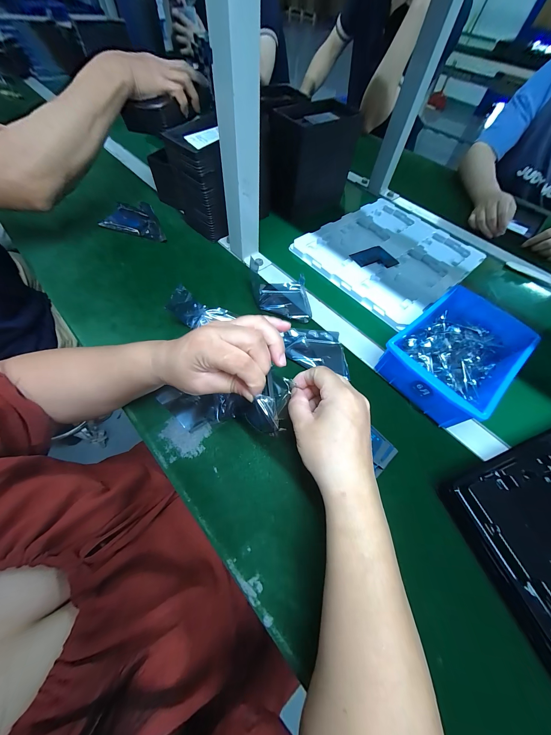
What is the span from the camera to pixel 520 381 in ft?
1.215

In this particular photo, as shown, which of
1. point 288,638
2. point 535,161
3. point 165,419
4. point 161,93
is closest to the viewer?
point 288,638

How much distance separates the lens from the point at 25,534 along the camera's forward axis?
7.07 inches

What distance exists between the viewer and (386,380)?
352 millimetres

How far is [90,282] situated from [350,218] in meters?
0.544

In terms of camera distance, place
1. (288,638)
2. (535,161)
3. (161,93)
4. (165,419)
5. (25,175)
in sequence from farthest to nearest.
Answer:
(535,161)
(161,93)
(25,175)
(165,419)
(288,638)

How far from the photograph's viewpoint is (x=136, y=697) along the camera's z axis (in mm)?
150

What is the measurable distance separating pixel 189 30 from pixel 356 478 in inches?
68.65

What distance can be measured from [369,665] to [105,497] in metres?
0.244

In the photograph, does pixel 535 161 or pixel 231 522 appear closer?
pixel 231 522

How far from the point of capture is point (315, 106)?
0.476 meters

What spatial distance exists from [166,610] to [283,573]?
4.06 inches

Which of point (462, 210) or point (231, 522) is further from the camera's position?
point (462, 210)

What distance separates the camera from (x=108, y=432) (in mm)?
1025

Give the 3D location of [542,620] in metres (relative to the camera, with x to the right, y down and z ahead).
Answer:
(0.236, 0.223, 0.215)

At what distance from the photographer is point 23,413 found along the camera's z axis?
250 millimetres

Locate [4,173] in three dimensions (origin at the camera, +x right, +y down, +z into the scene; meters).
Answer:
(-0.370, -0.264, 0.330)

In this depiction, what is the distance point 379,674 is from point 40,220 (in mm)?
807

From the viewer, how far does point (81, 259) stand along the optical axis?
438mm

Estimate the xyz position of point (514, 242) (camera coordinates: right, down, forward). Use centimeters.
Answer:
(56.8, -29.6, 57.6)

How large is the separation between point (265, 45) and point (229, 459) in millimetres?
1780

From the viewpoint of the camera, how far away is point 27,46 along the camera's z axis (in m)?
0.877

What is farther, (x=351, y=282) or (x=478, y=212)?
(x=478, y=212)
